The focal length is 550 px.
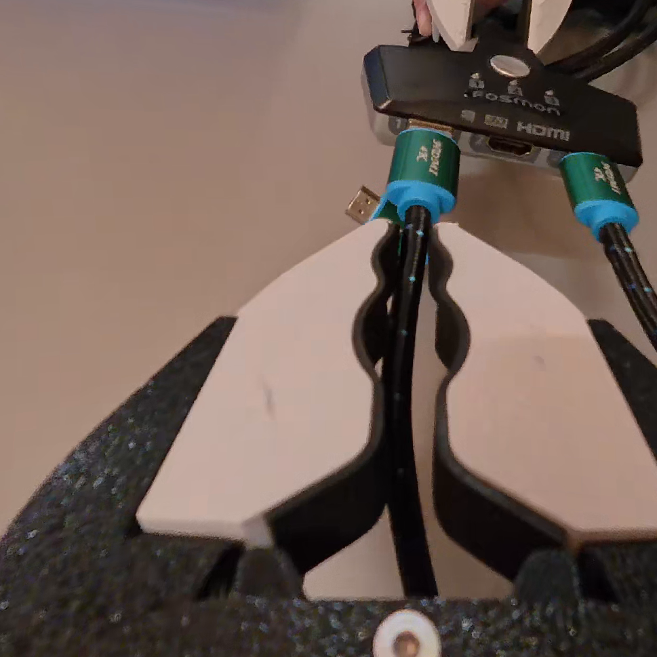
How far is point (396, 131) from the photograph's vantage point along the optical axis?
0.168 m

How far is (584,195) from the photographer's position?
14.9 centimetres

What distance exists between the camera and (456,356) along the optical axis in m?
0.094

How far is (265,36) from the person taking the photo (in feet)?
1.114

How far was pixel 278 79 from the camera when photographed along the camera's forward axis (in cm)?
32.8

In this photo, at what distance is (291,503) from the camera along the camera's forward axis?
0.069m

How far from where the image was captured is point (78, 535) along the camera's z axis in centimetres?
7.0

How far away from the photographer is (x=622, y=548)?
6.0 centimetres
